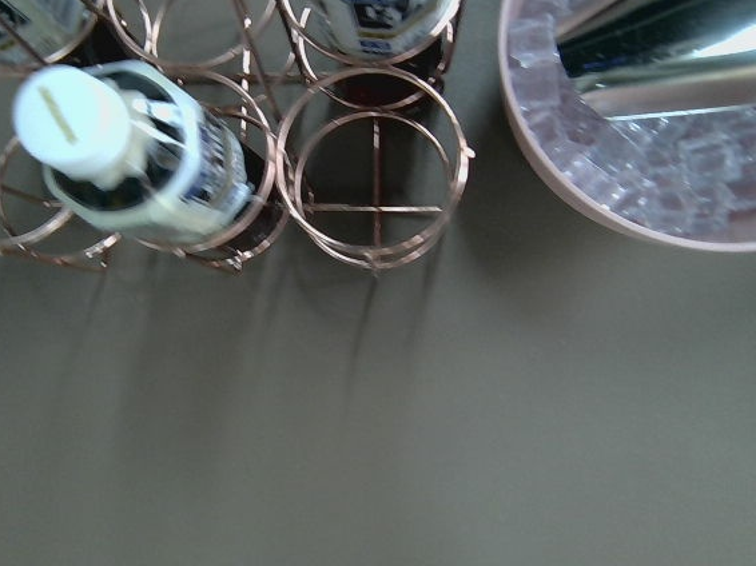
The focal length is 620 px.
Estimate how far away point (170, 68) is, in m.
0.416
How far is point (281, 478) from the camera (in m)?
0.379
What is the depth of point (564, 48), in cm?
31.9
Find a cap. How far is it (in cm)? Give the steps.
Location: (71, 119)
Edges: (49, 164), (96, 79)
Size in pixels = √((96 − 49)² + (164 − 79)²) = 97 px
Actual size ≈ 3.0 cm
Depth = focal length × actual size / size in pixels = 620 × 3.0 / 97 = 19.2 cm
